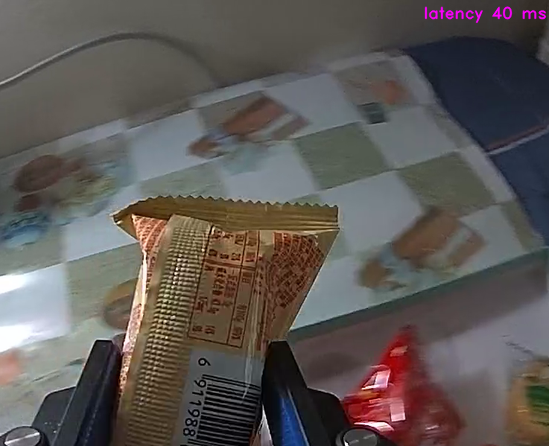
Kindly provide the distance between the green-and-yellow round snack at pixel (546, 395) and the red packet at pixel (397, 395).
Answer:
I'd say 10.3 cm.
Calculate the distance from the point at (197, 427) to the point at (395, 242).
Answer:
About 25.2 cm apart.
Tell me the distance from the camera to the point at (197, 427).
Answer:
9.3 cm or so.
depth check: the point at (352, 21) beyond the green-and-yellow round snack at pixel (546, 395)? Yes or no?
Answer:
yes
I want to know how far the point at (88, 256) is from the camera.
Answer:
I'd say 32.2 cm.
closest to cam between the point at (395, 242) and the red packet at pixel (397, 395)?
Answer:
The red packet at pixel (397, 395) is in front.
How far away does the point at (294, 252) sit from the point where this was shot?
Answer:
Close to 12.2 cm.
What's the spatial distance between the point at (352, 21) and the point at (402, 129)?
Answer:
approx 13.4 cm
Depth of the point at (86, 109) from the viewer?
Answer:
Around 39.8 cm.
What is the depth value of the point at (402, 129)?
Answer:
The point at (402, 129) sits about 39.0 cm away.
